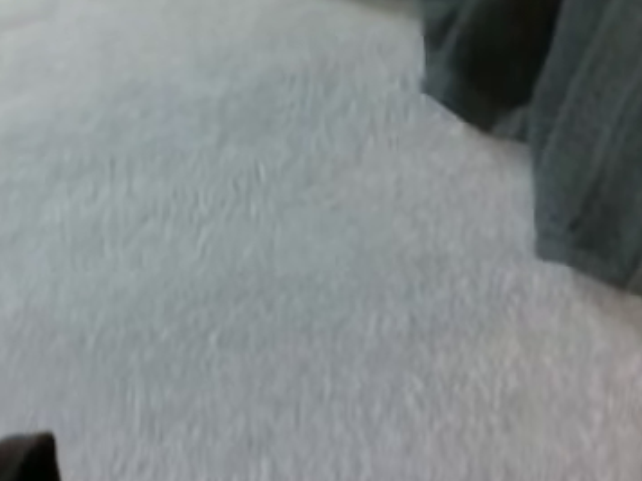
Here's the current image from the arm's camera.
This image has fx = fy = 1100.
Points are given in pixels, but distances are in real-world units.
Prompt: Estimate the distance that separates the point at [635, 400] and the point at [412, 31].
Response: Approximately 17.8 cm

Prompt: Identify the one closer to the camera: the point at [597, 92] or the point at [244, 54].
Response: The point at [597, 92]

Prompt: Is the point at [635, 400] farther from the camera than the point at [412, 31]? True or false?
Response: False

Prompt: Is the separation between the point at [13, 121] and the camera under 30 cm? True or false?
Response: False

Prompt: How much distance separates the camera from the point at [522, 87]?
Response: Approximately 42.1 cm

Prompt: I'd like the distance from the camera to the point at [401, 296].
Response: Approximately 41.6 cm

